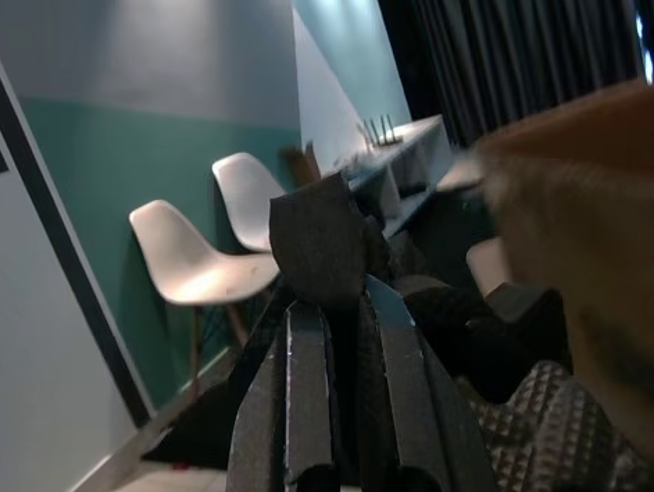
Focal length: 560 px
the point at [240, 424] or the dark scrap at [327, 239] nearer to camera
Closer: the point at [240, 424]
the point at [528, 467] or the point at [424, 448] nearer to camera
Closer: the point at [424, 448]
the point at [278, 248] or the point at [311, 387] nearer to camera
Closer: the point at [311, 387]
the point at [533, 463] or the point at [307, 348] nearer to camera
Closer: the point at [307, 348]
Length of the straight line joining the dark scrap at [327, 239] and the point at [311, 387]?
That's roughly 1.5 in.
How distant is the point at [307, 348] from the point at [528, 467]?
About 2.2 in.
